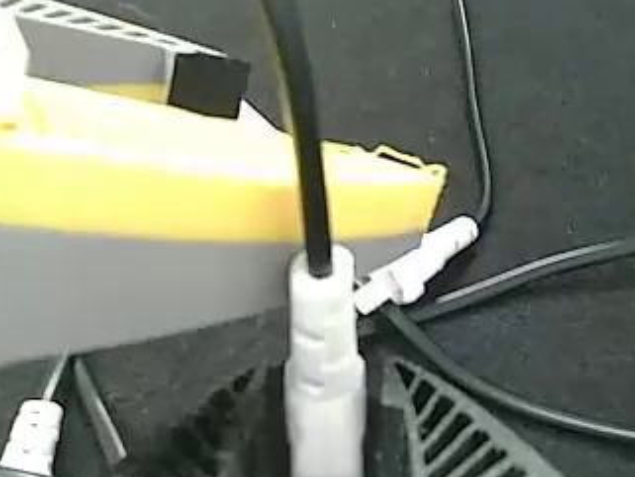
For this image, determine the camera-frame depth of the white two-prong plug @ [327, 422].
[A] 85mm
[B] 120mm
B
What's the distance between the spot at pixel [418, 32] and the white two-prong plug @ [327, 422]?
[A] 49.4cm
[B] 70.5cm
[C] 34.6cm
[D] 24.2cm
D
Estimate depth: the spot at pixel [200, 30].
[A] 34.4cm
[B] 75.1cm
A
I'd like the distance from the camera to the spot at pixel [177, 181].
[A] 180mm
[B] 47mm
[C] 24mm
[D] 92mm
D
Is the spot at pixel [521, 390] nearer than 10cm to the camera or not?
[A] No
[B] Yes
A
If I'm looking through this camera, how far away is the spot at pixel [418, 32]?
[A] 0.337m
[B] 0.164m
A
